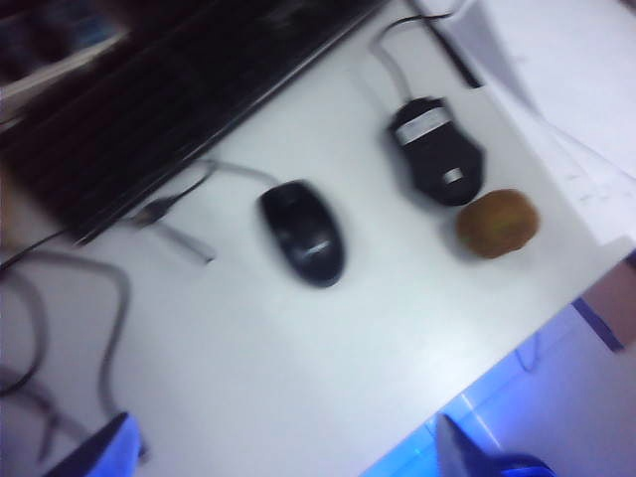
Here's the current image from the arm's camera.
**The spot at (39, 247) is how far from the spot at (41, 351)? (Unit: metres) Number only.**
0.094

**The spot at (89, 239) is how far from the spot at (169, 264)? (Unit: metres) Number only.**
0.076

**The spot at (112, 163) is how far from the spot at (315, 148)? (Unit: metres) Number only.**
0.190

**I want to know how far the spot at (112, 163) is from the camera. (Unit: metres) Number only.**
0.407

**The spot at (39, 247) is less than 0.3 meters from camera, true? Answer yes or no.**
no

**Estimate the camera's range to the spot at (89, 239). (Unit: metres) Number only.**
0.415

**distance camera the spot at (169, 264)
(Unit: metres) Number only.**
0.414

